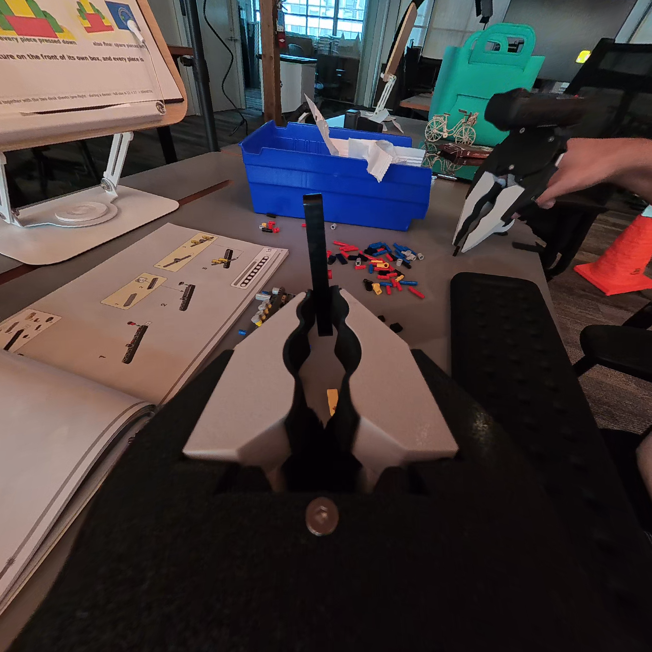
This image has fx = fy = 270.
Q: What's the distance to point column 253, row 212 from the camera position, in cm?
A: ~47.2 centimeters.
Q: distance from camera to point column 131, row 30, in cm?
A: ~33.4 centimeters.
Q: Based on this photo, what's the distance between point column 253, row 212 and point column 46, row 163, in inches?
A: ~96.2 inches.
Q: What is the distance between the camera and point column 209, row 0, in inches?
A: ~150.5 inches.
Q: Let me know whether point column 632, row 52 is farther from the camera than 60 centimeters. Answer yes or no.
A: Yes.
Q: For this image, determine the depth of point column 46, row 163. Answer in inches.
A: ~73.6 inches.
